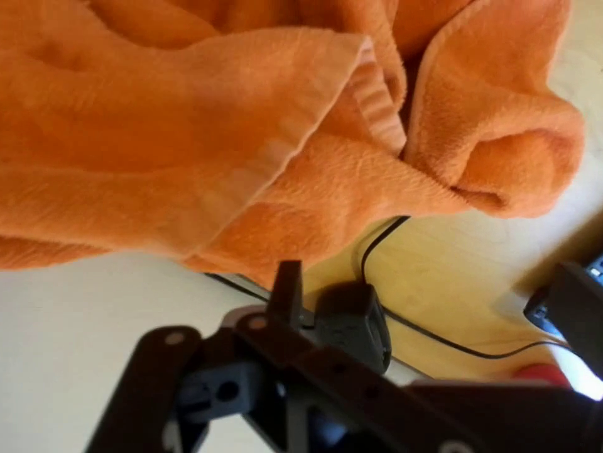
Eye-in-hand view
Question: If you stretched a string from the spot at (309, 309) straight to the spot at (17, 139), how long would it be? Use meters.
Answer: 0.30 m

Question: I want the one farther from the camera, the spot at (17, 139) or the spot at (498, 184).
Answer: The spot at (498, 184)

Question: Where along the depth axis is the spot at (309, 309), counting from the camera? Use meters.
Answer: 0.45 m

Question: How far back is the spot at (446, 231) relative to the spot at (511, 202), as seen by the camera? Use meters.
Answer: 0.11 m

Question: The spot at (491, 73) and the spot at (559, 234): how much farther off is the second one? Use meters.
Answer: 0.11 m

